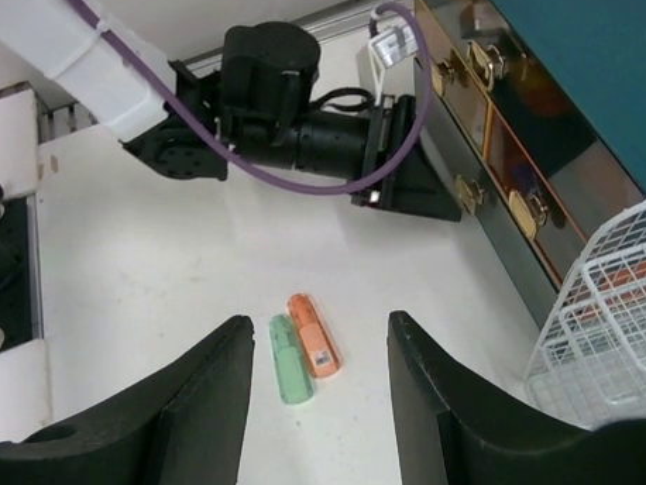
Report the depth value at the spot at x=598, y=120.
11.8 inches
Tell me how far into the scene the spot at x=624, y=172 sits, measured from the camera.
11.3 inches
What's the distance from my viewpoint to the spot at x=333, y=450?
17.8 inches
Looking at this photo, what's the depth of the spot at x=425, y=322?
19.7 inches
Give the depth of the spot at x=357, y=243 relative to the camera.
22.0 inches
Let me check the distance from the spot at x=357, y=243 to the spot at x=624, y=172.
11.9 inches
